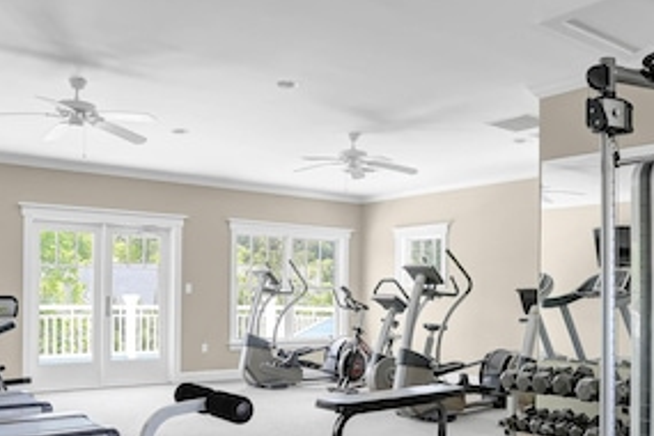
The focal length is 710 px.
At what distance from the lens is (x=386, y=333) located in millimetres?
6956

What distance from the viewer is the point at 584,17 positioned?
3.85 m

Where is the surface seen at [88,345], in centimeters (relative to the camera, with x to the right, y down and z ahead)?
(-272, 148, 811)

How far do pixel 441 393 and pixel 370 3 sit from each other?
2357 mm

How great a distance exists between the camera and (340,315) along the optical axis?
33.5 feet

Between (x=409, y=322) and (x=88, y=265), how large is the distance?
154 inches

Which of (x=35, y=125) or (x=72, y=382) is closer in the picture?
(x=35, y=125)

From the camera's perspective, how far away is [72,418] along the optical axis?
454 centimetres

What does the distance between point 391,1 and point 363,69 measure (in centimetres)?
108

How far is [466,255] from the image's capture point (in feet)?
28.6

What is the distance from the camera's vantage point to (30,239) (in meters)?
7.74

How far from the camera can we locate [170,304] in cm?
862

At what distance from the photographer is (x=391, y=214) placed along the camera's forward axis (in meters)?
9.93

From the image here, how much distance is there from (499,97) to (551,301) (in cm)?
163

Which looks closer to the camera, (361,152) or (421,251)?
(361,152)

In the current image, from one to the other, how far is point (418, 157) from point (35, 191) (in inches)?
162

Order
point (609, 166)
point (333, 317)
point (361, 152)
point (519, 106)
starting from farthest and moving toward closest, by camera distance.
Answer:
1. point (333, 317)
2. point (361, 152)
3. point (519, 106)
4. point (609, 166)

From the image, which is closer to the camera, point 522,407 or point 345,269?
point 522,407

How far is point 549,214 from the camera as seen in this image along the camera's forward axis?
5.09 metres

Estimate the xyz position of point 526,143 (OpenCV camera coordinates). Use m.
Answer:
(1.90, -0.68, 6.78)

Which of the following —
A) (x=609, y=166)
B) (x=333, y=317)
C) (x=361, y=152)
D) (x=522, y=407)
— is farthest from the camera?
(x=333, y=317)

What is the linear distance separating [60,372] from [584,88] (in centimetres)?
613

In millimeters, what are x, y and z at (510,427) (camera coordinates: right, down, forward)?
(1153, 1319, 4305)
